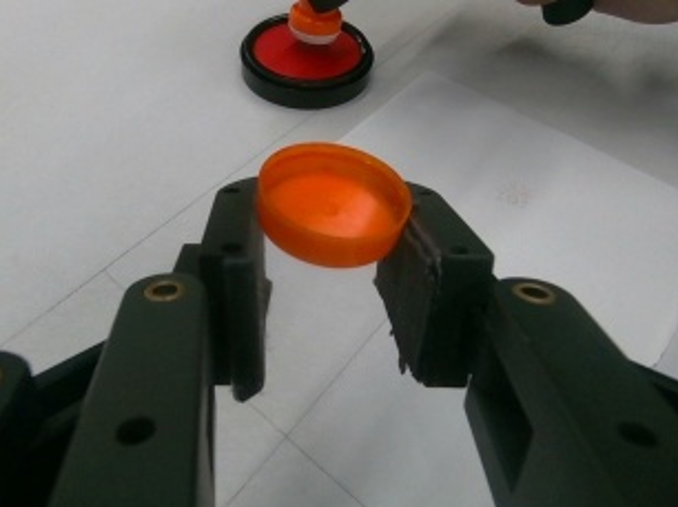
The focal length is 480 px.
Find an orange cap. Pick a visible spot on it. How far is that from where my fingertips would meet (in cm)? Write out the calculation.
Where the fingertips would meet: pixel (311, 245), depth: about 10.8 cm
Orange cap: pixel (333, 202), depth: about 10.6 cm
Ahead = object depth - fingertip depth = 10.6 - 10.8 = -0.2 cm
Right of the fingertips: about 0.5 cm
Down from the fingertips: about -0.9 cm
Straight-line distance = sqrt(ahead^2 + right^2 + down^2) = sqrt((-0.2)^2 + 0.5^2 + (-0.9)^2) = 1.0 cm
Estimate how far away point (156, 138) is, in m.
0.225
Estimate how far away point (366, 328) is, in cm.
17.2
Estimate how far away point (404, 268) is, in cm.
9.8
